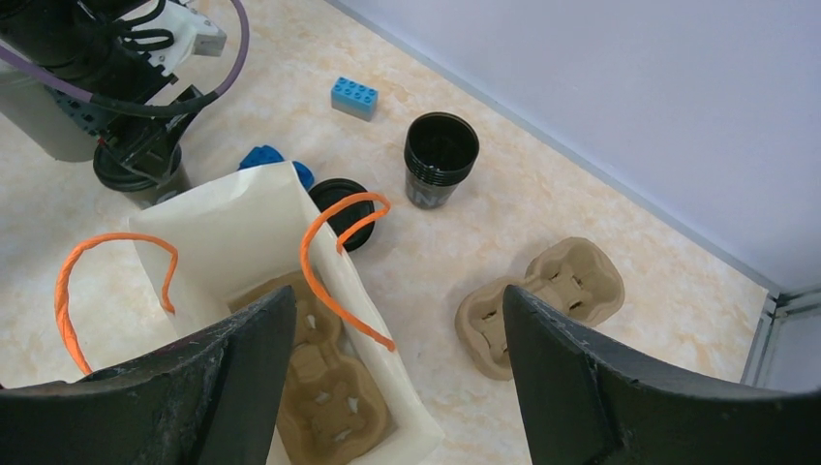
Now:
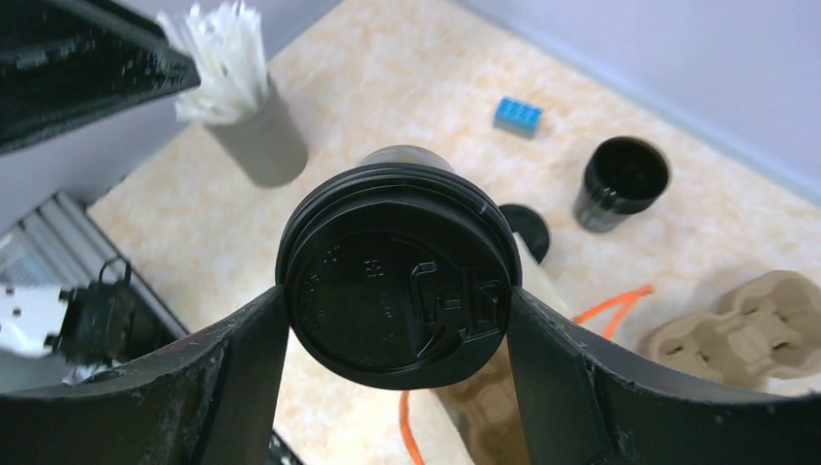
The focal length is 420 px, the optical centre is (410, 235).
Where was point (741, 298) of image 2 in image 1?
[541, 262]
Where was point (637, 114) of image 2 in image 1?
[469, 102]
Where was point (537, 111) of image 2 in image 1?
[372, 92]
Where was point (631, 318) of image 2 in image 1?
[455, 288]
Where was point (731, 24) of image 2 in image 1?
[533, 20]
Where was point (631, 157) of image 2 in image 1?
[449, 133]
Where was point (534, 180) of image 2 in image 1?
[370, 159]
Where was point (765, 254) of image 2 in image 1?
[571, 228]
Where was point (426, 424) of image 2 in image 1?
hidden
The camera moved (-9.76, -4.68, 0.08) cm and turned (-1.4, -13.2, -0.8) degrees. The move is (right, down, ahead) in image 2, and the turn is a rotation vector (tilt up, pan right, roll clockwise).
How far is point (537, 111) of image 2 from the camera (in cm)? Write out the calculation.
Match in image 1: (372, 92)
Lens distortion: small
With the camera's turn undone = (372, 92) rotated by (1.4, 13.2, 0.8) degrees = (471, 80)
Parallax in x = 471 − 537 = -66 px
Pixels from centre = 471 − 410 = 61 px
Depth = (focal length × move right − pixels from centre × move ahead) ÷ parallax = (420 × (-9.76) − 61 × 0.08) ÷ (-66) = (-4099.2 − 4.88) ÷ (-66) = -4104.08 ÷ (-66) = 62.2 cm
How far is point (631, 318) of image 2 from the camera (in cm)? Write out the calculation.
Match in image 1: (455, 288)
Lens distortion: small
With the camera's turn undone = (455, 288) rotated by (1.4, 13.2, 0.8) degrees = (556, 281)
Parallax in x = 556 − 631 = -75 px
Pixels from centre = 556 − 410 = 146 px
Depth = (focal length × move right − pixels from centre × move ahead) ÷ parallax = (420 × (-9.76) − 146 × 0.08) ÷ (-75) = (-4099.2 − 11.68) ÷ (-75) = -4110.88 ÷ (-75) = 54.8 cm
